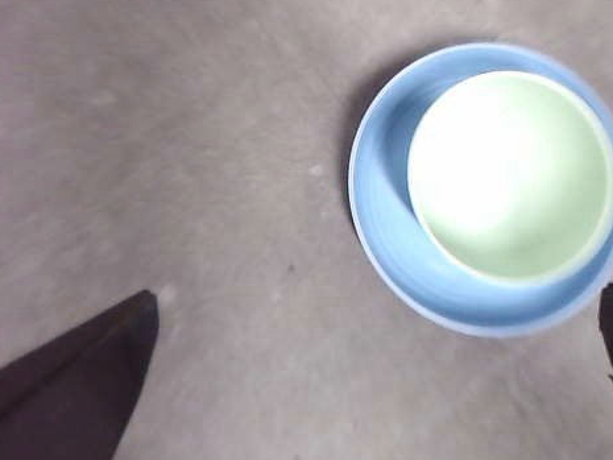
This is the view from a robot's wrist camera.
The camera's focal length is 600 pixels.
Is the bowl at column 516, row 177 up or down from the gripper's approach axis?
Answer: down
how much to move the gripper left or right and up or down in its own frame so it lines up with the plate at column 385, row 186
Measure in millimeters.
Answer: right: 2 millimeters, down: 93 millimeters
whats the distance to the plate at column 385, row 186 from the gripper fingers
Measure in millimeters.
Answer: 296 millimeters
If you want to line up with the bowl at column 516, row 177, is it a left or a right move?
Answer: right
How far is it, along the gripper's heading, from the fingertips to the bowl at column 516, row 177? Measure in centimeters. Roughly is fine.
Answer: 30 centimeters
